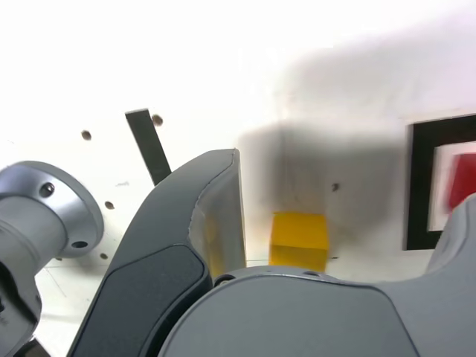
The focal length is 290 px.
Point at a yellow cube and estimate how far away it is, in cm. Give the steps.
Location: (299, 239)
Opposite edges: (271, 237), (328, 244)
Size in the image = √((328 - 271)² + (244 - 237)²) = 57 px
Real size ≈ 3.9 cm
Depth = focal length · real size / size in the image = 290 · 3.9 / 57 = 19.8 cm
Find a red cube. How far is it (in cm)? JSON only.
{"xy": [465, 181], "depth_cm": 19.5}
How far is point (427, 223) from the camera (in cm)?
21.5
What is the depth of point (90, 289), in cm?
33.0
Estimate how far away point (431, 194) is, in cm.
20.4
